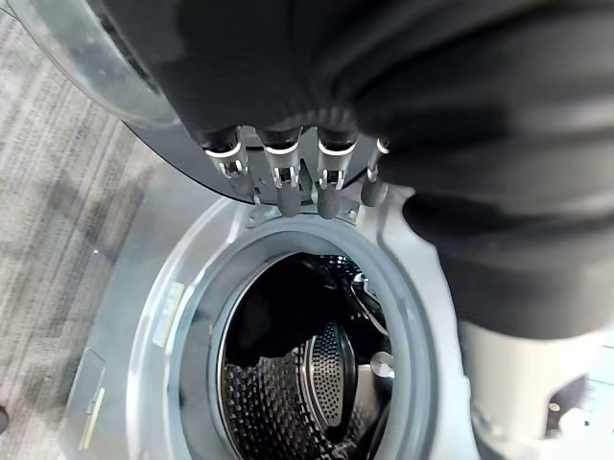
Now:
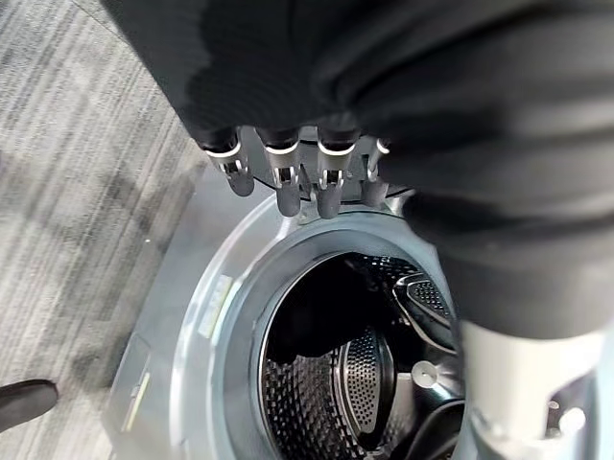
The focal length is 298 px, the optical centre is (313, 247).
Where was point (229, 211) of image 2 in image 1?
[180, 216]
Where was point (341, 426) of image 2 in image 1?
[309, 423]
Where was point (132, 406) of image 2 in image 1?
[89, 424]
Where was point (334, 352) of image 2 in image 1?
[299, 351]
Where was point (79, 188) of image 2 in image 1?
[15, 200]
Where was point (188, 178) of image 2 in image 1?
[136, 185]
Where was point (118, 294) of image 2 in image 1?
[66, 309]
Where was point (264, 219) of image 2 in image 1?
[215, 223]
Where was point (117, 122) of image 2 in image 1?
[54, 129]
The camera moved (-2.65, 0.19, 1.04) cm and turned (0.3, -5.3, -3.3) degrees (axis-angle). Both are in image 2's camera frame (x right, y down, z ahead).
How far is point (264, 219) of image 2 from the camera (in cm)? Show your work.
Match in image 1: (215, 223)
Lens distortion: small
With the camera's turn undone = (215, 223) rotated by (-0.3, 5.3, 3.3) degrees = (246, 220)
Shift in x = 246 - 264 = -18 px
Pixels from centre = 246 - 313 = -67 px
Depth = (focal length × move right - pixels from centre × move ahead) / shift = (298 × (-2.65) - (-67) × 1.04) / (-18) = (-789.7 - (-69.68)) / (-18) = -720.02 / (-18) = 40.0 cm
